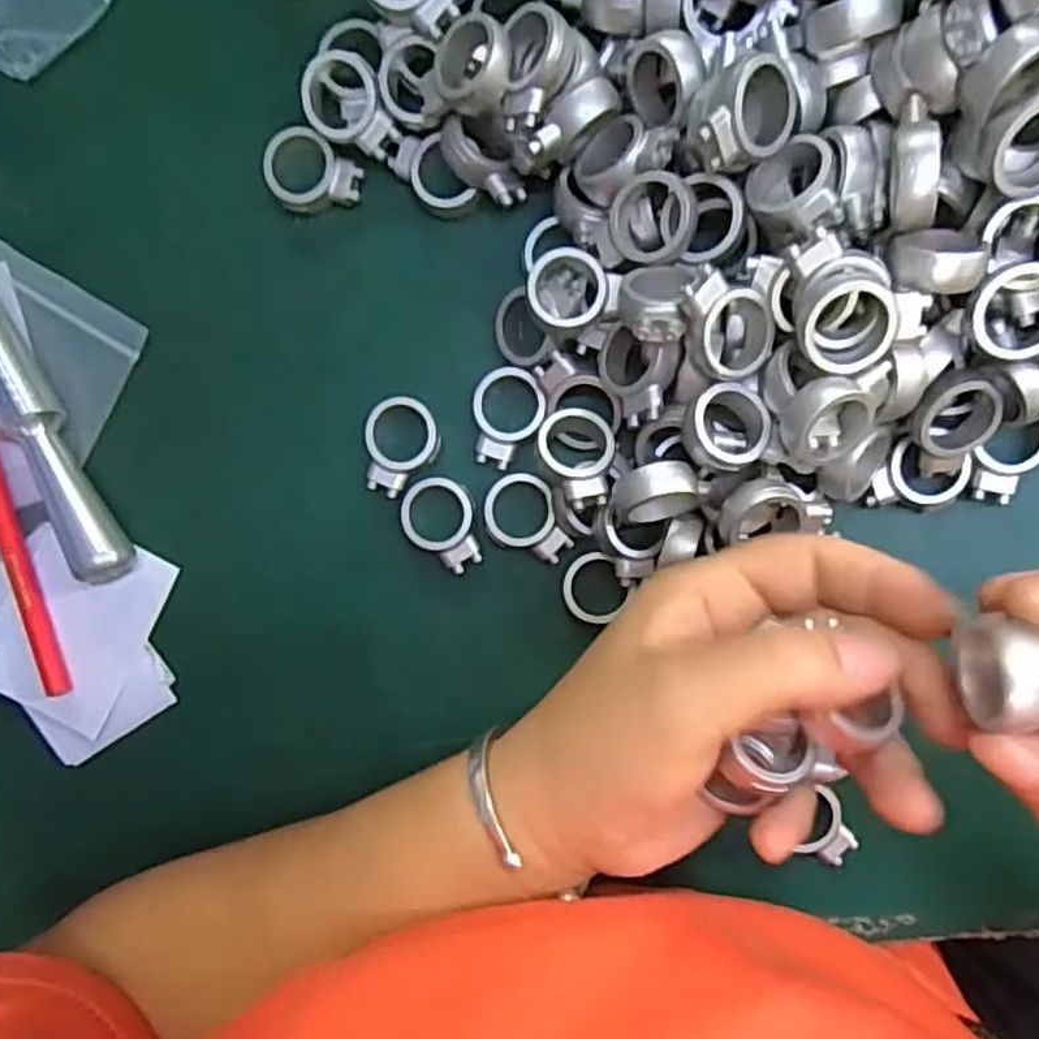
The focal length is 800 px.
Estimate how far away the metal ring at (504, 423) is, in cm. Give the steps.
Edges: (505, 365), (505, 468)
Physical span ~ 3.6 cm
Span in pixels = 468 - 365 = 103 px
Distance = focal length * physical span / span in pixels = 800 * 3.6 / 103 = 28.0 cm
